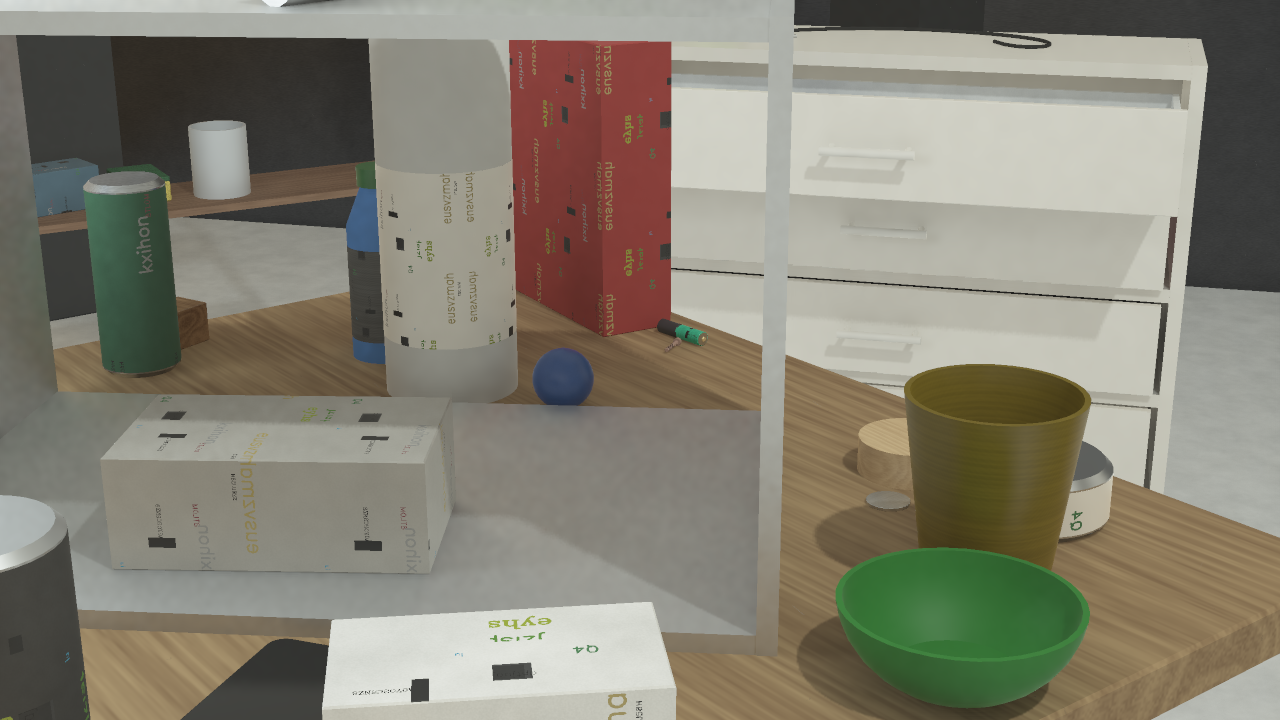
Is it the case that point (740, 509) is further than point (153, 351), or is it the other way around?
point (153, 351)

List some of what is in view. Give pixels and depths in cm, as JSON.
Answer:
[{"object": "bowl", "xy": [961, 623], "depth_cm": 80.4}, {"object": "coin", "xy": [888, 501], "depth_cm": 96.0}]

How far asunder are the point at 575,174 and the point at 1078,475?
480 millimetres

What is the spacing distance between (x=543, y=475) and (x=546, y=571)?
0.412 ft

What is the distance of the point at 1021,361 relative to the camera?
7.266 feet

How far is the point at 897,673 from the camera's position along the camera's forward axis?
0.728 meters

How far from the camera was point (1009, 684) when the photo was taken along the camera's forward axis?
71.7 cm

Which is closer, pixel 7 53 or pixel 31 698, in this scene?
pixel 31 698

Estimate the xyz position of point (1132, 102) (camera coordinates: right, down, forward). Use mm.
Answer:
(613, -320, 2126)

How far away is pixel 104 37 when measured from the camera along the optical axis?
11.226ft

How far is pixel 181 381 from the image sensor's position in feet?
3.810

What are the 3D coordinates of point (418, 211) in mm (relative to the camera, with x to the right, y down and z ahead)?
(-139, -93, 1070)

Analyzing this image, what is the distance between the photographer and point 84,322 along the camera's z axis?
11.476 ft

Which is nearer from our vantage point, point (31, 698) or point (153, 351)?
point (31, 698)

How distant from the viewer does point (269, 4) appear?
2.429ft

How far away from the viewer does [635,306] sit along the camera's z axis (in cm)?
125.7

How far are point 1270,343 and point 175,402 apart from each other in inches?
112.23

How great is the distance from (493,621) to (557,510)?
0.268 m
